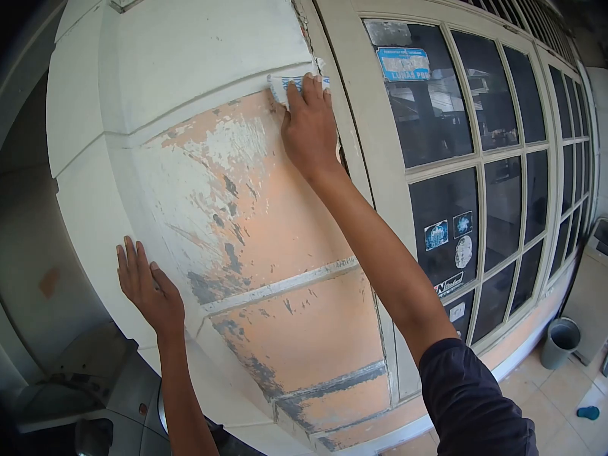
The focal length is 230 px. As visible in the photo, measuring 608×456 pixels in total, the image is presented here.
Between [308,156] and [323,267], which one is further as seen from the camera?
[323,267]

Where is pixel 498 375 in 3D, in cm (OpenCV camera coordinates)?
(117.6, 89.9, 82.7)

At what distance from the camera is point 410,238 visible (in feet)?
1.357

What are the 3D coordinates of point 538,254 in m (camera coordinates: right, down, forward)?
(0.977, 0.098, 0.600)

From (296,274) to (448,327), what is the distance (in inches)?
10.16

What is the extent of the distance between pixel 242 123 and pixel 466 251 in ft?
1.849

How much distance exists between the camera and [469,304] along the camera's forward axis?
55.0 centimetres

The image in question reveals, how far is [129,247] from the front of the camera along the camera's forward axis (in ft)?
0.843

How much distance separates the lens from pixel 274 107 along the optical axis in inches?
12.30

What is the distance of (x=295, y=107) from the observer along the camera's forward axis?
272 millimetres

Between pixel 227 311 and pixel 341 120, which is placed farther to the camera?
pixel 227 311

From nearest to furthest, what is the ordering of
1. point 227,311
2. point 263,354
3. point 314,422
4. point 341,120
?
point 341,120 < point 227,311 < point 263,354 < point 314,422

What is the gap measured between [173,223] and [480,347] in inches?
43.79

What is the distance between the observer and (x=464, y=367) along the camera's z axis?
162mm

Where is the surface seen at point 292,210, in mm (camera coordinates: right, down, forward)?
(-17, -27, 362)

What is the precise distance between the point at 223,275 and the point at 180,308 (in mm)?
102

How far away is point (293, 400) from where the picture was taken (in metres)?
0.515

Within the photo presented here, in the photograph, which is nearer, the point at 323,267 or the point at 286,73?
the point at 286,73

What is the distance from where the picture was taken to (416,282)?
0.802ft

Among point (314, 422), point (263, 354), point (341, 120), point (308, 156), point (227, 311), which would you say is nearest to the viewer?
point (308, 156)

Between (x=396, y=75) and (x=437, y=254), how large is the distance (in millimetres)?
393

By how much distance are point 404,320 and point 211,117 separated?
38.3 cm

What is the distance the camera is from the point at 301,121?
0.890 feet
